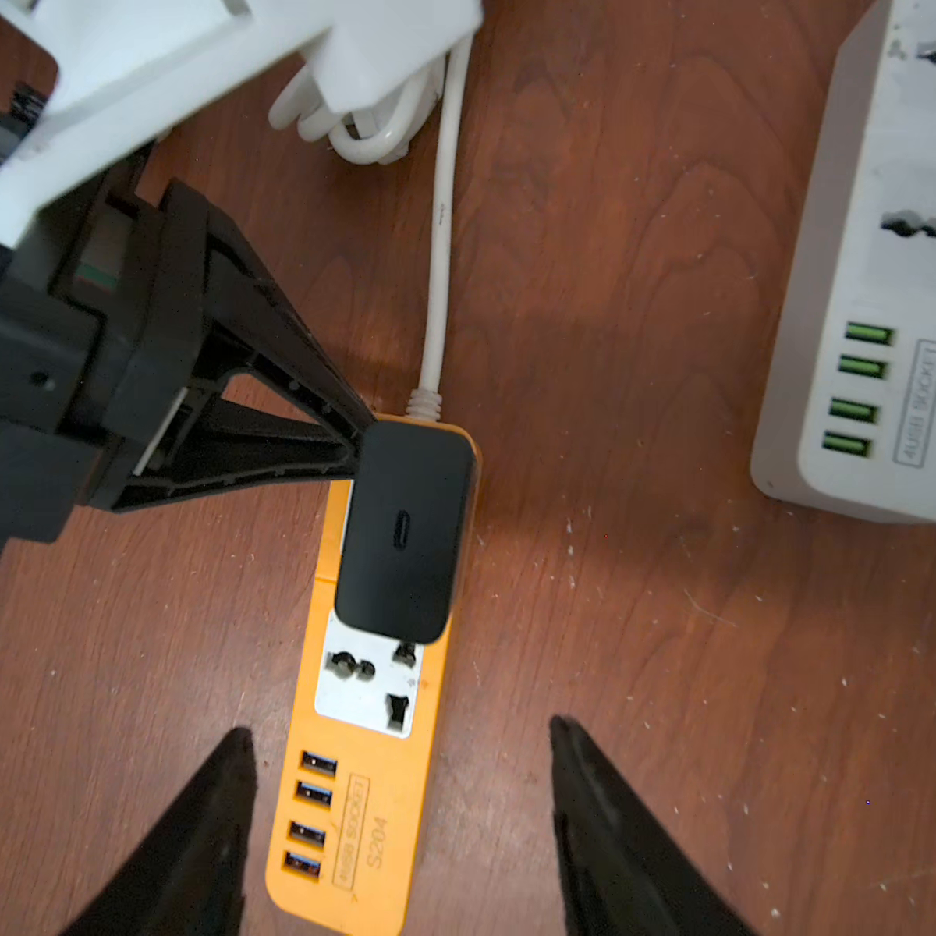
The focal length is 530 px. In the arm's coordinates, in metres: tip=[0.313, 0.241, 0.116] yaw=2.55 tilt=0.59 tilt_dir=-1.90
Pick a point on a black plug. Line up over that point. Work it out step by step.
Black plug: pixel (402, 537)
Going straight down, the gripper lands at: (467, 638)
Error right in the picture ≈ -0.008 m
Error up in the picture ≈ 0.038 m
Picture right, in the arm's axes = (cos(yaw), sin(yaw)) = (cos(2.55), sin(2.55)) = (-0.830, 0.558)
Picture up, in the arm's axes = (-sin(yaw), cos(yaw)) = (-0.558, -0.830)
Move = error right × picture right + error up × picture up = -0.008 × (-0.830, 0.558) + 0.038 × (-0.558, -0.830) = (-0.015, -0.036) m
Target = tip + move = (0.313, 0.241) + (-0.015, -0.036) = (0.298, 0.205) m
Length of the move = √((-0.015)² + (-0.036)²) = 0.039 m
Lined up to begin with (within 0.02 m)? 0.039 ≥ 0.02, so no
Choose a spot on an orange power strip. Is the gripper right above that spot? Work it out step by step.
Orange power strip: pixel (398, 812)
Going straight down, the gripper lands at: (467, 638)
Error right in the picture ≈ -0.020 m
Error up in the picture ≈ -0.045 m
Picture right, in the arm's axes = (cos(yaw), sin(yaw)) = (cos(2.55), sin(2.55)) = (-0.830, 0.558)
Picture up, in the arm's axes = (-sin(yaw), cos(yaw)) = (-0.558, -0.830)
Move = error right × picture right + error up × picture up = -0.020 × (-0.830, 0.558) + (-0.045) × (-0.558, -0.830) = (0.042, 0.026) m
Target = tip + move = (0.313, 0.241) + (0.042, 0.026) = (0.355, 0.267) m
Length of the move = √(0.042² + 0.026²) = 0.049 m
Lined up (within 0.02 m)? 0.049 ≥ 0.02, so no
